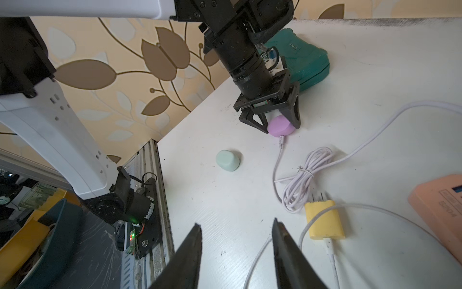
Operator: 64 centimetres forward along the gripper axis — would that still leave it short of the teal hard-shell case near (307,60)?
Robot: no
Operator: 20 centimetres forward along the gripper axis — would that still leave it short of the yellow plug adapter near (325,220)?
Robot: no
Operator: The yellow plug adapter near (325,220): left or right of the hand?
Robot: right
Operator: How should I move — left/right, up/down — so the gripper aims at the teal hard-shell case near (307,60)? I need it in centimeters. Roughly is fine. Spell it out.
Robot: right sixteen centimetres; up eight centimetres
